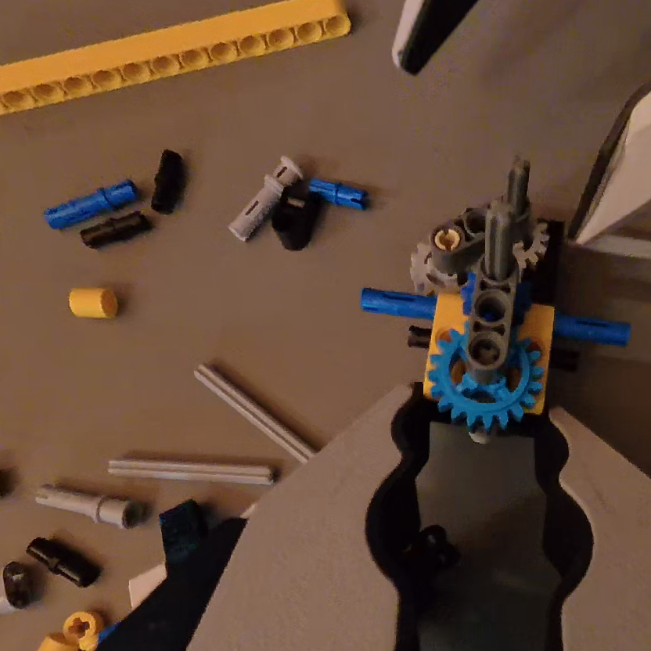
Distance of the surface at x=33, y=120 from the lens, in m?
0.216 metres
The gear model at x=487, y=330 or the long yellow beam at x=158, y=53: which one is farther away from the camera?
The long yellow beam
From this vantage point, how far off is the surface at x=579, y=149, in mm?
173 millimetres
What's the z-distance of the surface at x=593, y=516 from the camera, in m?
0.085 metres
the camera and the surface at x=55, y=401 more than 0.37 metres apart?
No
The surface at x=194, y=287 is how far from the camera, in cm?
18.5 centimetres
